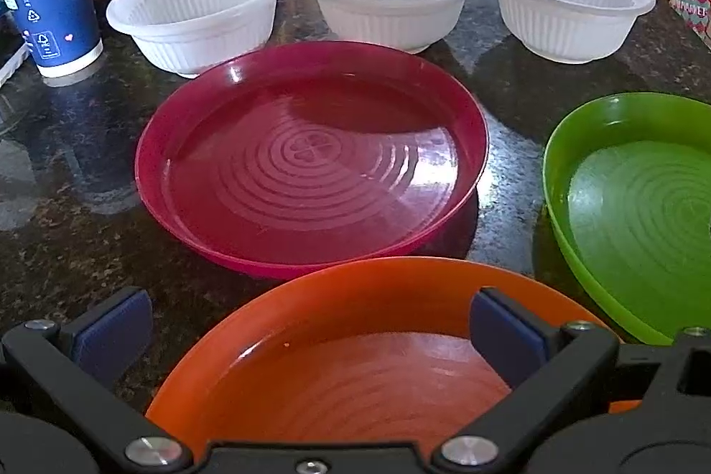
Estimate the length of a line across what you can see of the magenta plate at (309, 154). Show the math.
Actual span ≈ 18.3 cm
Edges: (136, 181), (486, 136)
Span in the image = √((486 - 136)² + (181 - 136)²) = 353 px
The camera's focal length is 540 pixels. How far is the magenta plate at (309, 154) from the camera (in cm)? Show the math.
Depth = focal length · actual span / span in the image = 540 · 18.3 / 353 = 28.0 cm
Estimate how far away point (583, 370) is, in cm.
7.5
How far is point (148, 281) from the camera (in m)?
0.24
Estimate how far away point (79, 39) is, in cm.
39.3
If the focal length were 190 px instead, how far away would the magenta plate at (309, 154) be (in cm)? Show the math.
Depth = focal length · actual span / span in the image = 190 · 18.3 / 353 = 9.8 cm
